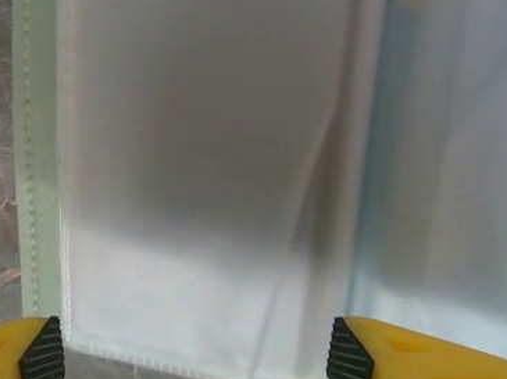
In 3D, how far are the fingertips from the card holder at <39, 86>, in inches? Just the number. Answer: 2.7
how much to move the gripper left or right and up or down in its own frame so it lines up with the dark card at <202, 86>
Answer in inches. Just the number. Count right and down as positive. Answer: 0.1, -1.4
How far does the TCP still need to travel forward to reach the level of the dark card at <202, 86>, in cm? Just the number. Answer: 3.2
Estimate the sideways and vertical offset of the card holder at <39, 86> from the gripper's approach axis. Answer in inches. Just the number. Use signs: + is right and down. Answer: -1.4, -1.1
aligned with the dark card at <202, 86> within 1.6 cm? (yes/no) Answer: no
